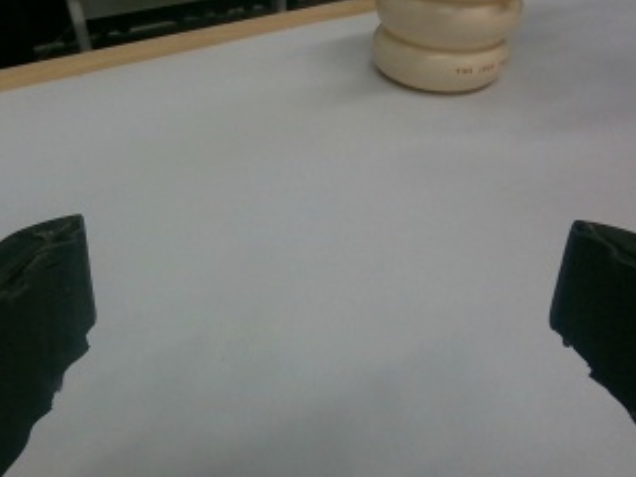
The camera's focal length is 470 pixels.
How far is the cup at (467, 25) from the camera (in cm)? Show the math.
True span: about 9.2 cm
Opposite edges: (380, 25), (516, 25)
Apparent span = 516 - 380 = 136 px
Distance from the camera = focal length * true span / apparent span = 470 * 9.2 / 136 = 31.8 cm
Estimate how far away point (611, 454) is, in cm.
15.7
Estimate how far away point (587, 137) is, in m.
0.305
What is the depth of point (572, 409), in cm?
16.8
